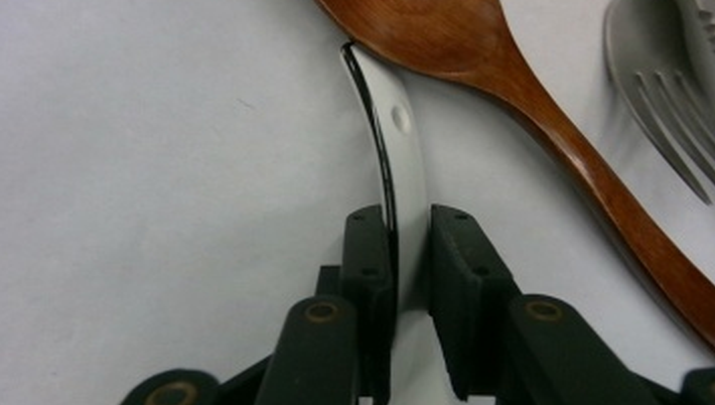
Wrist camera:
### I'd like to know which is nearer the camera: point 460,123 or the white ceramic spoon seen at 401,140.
The white ceramic spoon seen at 401,140

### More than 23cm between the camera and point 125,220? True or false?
False

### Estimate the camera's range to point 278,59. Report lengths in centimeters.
10.7cm

